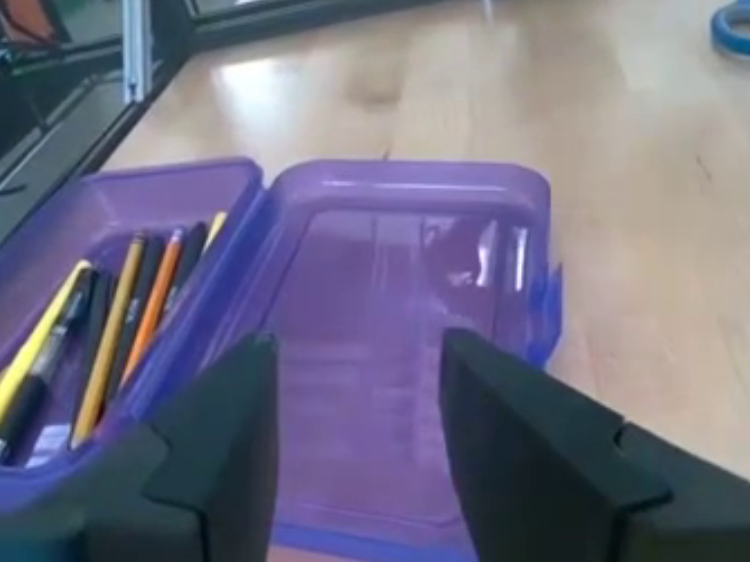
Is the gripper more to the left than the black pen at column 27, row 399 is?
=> no
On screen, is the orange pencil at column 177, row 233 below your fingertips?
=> no
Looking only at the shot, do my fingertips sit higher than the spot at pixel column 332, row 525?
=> yes
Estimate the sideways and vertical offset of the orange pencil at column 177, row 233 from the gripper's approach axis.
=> left: 3.1 inches and down: 3.2 inches
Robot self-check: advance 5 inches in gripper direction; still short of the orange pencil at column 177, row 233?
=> yes
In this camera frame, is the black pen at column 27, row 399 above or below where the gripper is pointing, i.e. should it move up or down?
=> down
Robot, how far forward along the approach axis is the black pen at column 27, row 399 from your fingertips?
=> roughly 7.1 inches
